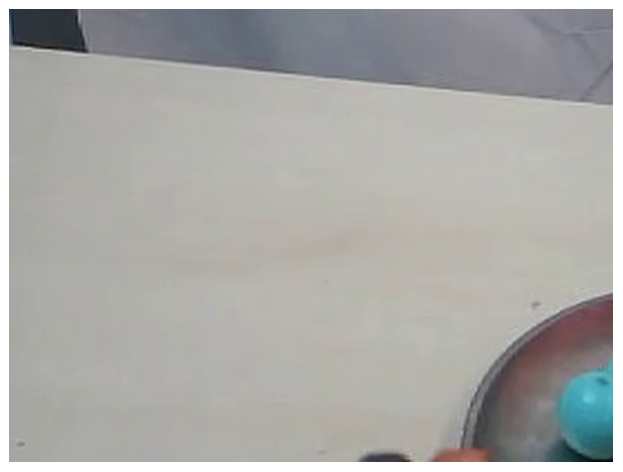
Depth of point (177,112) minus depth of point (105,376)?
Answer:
0.207 m.
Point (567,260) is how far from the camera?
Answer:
I'd say 0.518 m.
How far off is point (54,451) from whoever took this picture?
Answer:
Maybe 0.396 m.
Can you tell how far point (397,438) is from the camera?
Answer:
That's 0.405 m.
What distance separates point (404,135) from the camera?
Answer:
I'd say 0.628 m.
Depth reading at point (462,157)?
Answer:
Roughly 0.609 m.
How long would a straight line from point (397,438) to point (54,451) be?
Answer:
Around 0.122 m.
